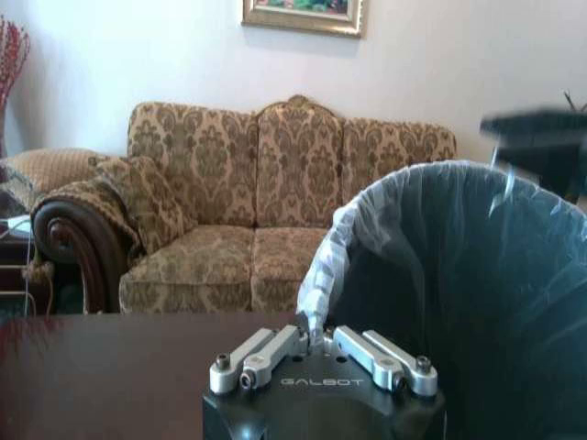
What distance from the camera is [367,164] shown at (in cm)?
188.6

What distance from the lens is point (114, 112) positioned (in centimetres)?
196.6

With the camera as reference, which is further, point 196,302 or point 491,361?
point 196,302

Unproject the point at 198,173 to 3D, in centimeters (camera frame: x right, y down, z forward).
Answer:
(-59.4, -21.5, 175.6)

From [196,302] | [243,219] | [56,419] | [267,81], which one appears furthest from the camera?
[267,81]

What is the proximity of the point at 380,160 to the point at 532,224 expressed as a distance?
5.575 feet

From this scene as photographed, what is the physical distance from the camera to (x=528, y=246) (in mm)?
247

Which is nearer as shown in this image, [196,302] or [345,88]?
[196,302]

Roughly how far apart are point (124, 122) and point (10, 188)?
0.656m

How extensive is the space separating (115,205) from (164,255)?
0.870ft

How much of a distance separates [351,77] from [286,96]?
0.478 m

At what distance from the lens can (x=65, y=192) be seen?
1189 millimetres

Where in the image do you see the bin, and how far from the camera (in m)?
(458, 293), 0.266 m

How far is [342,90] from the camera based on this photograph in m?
2.134

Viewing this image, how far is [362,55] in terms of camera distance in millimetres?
2114

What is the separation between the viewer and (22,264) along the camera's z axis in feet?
4.110

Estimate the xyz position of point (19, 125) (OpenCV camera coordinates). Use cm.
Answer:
(-181.0, -47.0, 191.2)

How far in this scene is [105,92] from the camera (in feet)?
6.370
